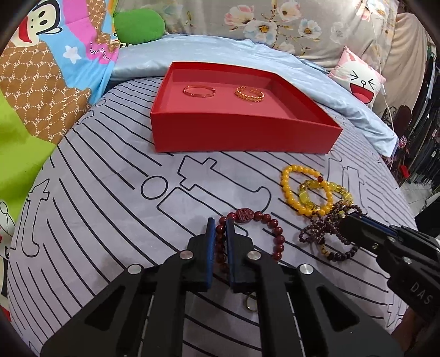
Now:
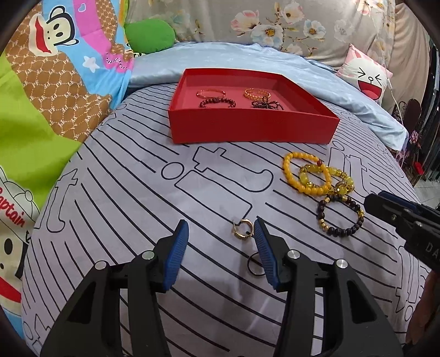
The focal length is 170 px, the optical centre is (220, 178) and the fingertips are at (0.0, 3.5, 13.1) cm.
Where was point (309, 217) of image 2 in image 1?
[310, 243]
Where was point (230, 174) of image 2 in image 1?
[222, 193]
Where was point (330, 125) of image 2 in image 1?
[332, 135]
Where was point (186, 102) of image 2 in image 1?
[172, 99]
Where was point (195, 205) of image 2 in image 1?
[182, 235]
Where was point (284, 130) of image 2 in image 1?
[282, 138]
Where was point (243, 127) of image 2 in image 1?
[238, 135]
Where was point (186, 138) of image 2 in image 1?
[171, 145]
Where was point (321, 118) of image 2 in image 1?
[323, 128]
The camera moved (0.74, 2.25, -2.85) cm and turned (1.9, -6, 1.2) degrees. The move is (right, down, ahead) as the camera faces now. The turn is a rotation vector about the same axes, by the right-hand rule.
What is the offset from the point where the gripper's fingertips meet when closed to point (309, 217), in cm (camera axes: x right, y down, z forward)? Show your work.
Same point in image 1: (310, 243)
Lens distortion: too large to triangulate
Estimated depth ~ 14.8 cm
Right of the camera ~ 8.9 cm
Down from the camera ~ 3.9 cm
From the fingertips = (right, down, depth) - fingertips = (8.9, 3.9, 14.8) - (0.0, 3.5, 13.1) = (8.9, 0.4, 1.7) cm
Between the fingers? no
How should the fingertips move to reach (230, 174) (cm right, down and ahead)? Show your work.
Same point in image 1: (222, 193)
Lens distortion: small
Without the rotation = (222, 193) rotated by (-1.9, 6, -1.2) degrees = (240, 199)
Parallax in y = 199 - 174 = 25 px
Pixels from centre = 199 - 178 = 21 px
Depth = (focal length * move down - pixels from centre * move ahead) / parallax = (170 * 2.25 - 21 * (-2.85)) / 25 = (382.5 - (-59.85)) / 25 = 442.35 / 25 = 17.7 cm
Right of the camera = (x - centre x) * depth / focal length = (230 - 220) * 17.7 / 170 = 1.0 cm
Down from the camera = (y - centre y) * depth / focal length = (174 - 178) * 17.7 / 170 = -0.4 cm
From the fingertips = (right, down, depth) - fingertips = (1.0, -0.4, 17.7) - (0.0, 3.5, 13.1) = (1.0, -3.9, 4.6) cm
Between the fingers? no
